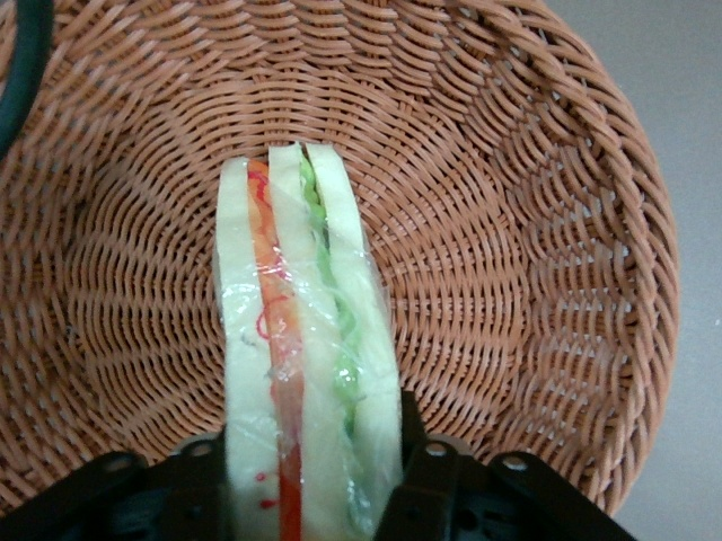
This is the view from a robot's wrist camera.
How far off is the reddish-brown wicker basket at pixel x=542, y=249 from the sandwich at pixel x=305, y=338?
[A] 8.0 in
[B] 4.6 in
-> [B]
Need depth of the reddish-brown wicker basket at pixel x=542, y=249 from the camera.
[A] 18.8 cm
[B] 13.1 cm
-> [A]
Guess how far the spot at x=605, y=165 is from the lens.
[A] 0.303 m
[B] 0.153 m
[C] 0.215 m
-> [B]
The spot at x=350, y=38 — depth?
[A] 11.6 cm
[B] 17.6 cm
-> [B]
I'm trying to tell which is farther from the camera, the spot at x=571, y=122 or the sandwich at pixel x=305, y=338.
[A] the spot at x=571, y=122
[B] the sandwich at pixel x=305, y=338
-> [A]
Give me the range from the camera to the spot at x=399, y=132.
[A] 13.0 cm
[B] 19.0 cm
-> [B]
